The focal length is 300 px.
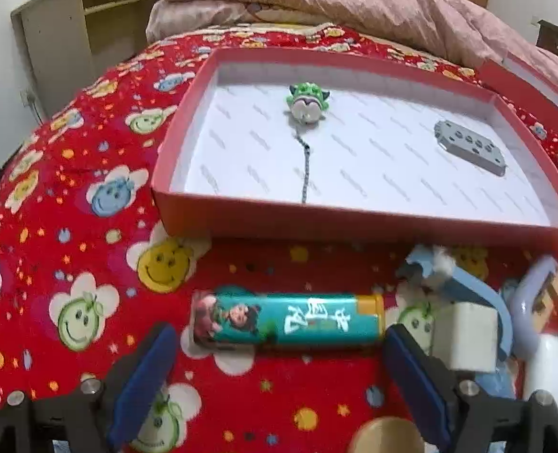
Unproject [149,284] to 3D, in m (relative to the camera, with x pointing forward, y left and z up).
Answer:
(0.123, 0.060, -0.026)

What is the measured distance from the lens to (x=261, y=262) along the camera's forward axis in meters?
0.133

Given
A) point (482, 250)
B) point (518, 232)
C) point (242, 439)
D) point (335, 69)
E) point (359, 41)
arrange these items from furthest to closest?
point (359, 41)
point (335, 69)
point (482, 250)
point (518, 232)
point (242, 439)

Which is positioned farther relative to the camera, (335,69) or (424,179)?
(335,69)

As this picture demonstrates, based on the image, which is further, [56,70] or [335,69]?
[56,70]

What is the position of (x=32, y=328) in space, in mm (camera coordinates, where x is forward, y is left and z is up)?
(100, 122, -48)

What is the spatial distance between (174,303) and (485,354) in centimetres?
13.5

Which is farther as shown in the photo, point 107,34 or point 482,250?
point 107,34

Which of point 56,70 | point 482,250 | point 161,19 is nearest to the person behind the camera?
point 482,250

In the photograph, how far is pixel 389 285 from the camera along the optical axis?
129 millimetres

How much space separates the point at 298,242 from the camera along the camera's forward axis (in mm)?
139

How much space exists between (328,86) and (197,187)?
156mm

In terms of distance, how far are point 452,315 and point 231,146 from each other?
151 mm

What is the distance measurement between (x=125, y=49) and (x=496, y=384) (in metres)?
2.224

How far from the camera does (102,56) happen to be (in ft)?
4.216

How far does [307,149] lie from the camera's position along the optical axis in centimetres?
17.6

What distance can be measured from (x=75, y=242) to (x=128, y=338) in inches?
2.54

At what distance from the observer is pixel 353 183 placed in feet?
0.528

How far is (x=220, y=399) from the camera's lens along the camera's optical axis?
9.9 centimetres

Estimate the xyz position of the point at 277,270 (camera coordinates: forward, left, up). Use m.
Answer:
(0.132, 0.001, -0.020)

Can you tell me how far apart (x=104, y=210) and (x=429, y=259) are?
16.8cm

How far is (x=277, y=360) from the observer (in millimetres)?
109

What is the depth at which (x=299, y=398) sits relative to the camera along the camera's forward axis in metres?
0.101
